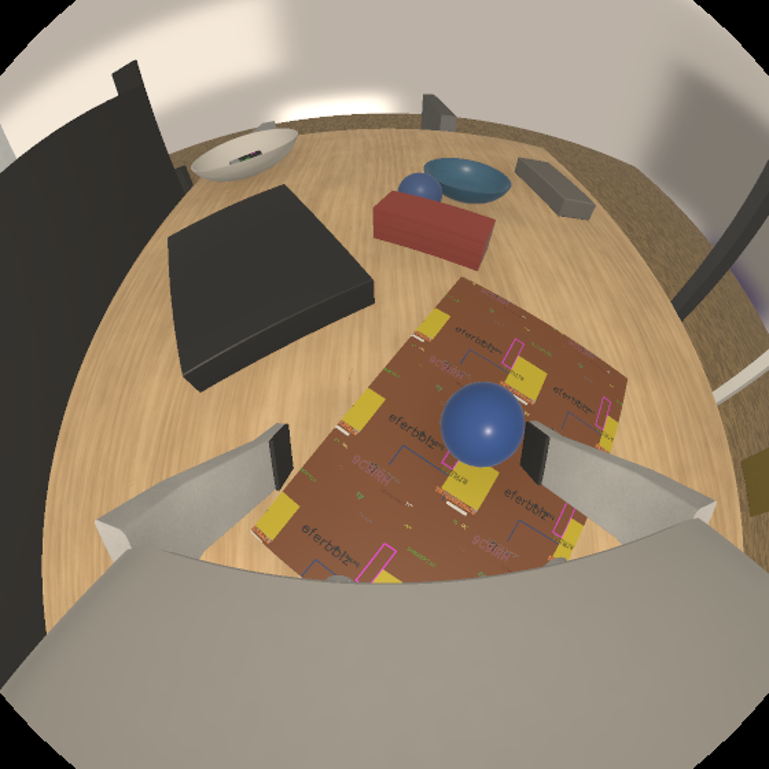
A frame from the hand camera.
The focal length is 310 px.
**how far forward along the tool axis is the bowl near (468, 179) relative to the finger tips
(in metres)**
0.237

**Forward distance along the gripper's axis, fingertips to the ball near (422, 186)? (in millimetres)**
150

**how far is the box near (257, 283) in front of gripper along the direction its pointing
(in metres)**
0.086

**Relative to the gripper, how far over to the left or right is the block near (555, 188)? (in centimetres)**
right: 20.1

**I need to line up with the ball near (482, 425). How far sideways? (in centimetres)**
right: 2.8

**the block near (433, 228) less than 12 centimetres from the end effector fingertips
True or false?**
false

